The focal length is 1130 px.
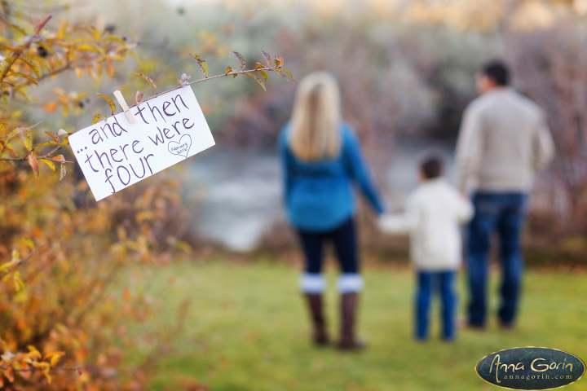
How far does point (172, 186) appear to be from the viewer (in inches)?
198

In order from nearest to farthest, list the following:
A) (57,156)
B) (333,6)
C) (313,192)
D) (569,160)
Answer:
(57,156) → (313,192) → (569,160) → (333,6)

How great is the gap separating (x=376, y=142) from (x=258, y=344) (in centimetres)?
818

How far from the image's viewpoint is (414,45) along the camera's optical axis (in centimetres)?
1878

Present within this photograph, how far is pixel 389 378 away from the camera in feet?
22.3

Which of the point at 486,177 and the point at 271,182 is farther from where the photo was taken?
the point at 271,182

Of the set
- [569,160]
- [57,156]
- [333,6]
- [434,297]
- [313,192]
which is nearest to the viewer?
[57,156]

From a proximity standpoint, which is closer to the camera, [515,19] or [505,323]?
[505,323]

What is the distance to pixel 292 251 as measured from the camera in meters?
16.2

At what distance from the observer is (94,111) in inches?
233

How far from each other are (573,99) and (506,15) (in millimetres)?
3657

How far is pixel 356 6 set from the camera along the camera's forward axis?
65.2ft

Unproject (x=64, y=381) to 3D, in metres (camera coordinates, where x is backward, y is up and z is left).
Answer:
(-4.54, -0.75, 0.92)

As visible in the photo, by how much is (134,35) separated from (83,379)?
114 cm

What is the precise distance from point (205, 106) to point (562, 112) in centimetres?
897

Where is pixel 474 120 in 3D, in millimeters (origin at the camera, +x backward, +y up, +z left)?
(-8086, 535, -1296)

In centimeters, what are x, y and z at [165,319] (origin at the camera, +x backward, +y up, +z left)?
(-800, -88, 91)

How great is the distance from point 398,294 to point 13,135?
9157 mm

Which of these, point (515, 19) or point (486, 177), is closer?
point (486, 177)

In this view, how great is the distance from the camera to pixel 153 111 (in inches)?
114

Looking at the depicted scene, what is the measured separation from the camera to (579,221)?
43.6ft

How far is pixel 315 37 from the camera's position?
20047 mm

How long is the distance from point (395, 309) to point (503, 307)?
1832mm
